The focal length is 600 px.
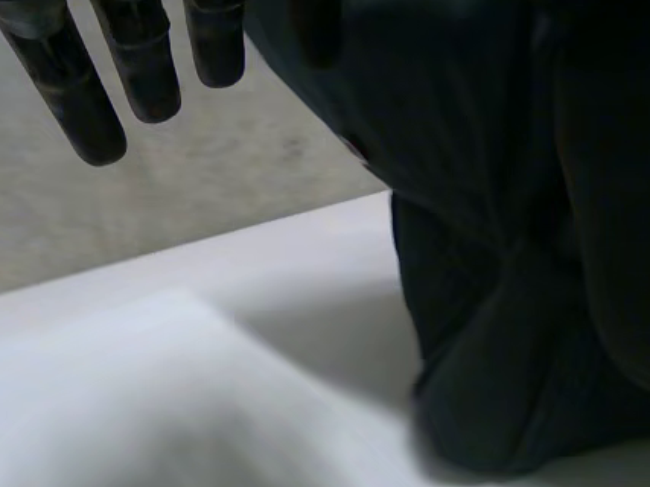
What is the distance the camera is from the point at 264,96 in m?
0.65

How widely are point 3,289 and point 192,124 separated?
0.24 metres

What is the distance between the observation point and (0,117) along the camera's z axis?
0.53 m

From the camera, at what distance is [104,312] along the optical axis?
46.9 centimetres

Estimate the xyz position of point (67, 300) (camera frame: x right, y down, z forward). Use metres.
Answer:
(-0.215, 0.048, 0.499)

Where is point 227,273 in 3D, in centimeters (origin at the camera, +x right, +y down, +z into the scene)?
(-8.6, 2.7, 52.7)

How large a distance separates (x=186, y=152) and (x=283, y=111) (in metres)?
0.12

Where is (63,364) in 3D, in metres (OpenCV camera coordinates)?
(-0.177, 0.082, 0.400)

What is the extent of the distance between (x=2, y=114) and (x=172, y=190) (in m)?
0.16

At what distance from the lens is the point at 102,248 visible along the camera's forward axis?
580 millimetres

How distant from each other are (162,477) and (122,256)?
34.0cm

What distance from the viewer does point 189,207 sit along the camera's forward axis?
61.9 centimetres

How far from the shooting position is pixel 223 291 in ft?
1.60

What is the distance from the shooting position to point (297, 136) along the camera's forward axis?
67.0 cm

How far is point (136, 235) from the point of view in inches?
23.38

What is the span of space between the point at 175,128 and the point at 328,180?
18.3cm

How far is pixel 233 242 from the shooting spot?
601 millimetres
